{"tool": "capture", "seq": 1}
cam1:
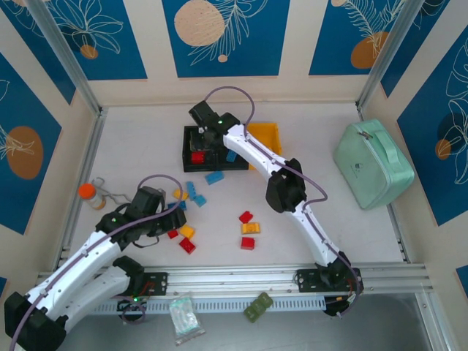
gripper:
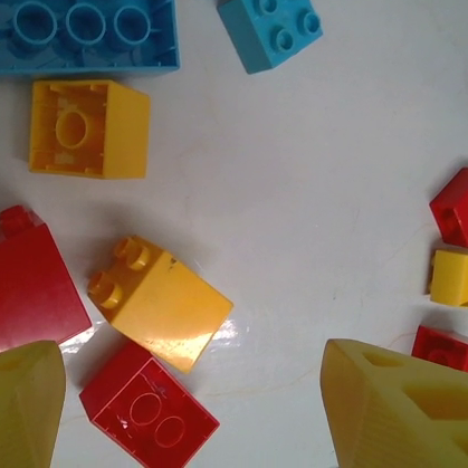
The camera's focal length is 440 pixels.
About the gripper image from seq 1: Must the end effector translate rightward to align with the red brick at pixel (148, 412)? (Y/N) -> N
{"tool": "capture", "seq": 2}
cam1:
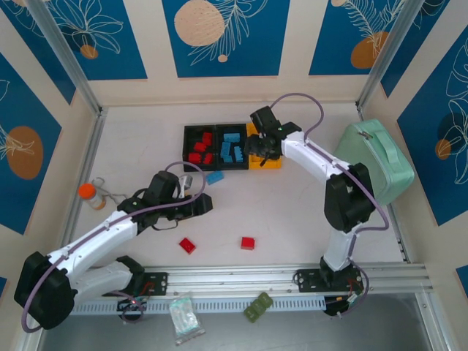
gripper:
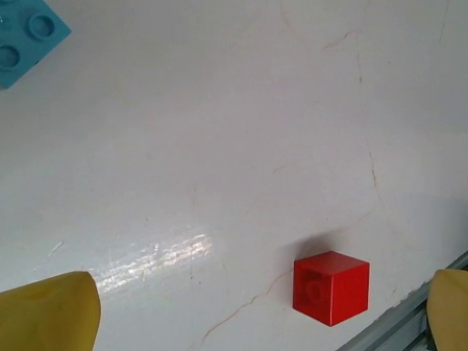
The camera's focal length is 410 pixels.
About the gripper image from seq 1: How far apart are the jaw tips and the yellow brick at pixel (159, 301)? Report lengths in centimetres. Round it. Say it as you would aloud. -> six centimetres
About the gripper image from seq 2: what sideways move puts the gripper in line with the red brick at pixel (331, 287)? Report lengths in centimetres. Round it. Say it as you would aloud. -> four centimetres right
